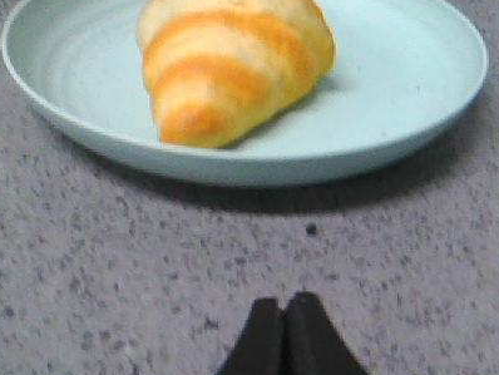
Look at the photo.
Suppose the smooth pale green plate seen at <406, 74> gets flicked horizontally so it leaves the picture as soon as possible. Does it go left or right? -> right
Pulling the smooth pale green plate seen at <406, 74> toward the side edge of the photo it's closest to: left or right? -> right
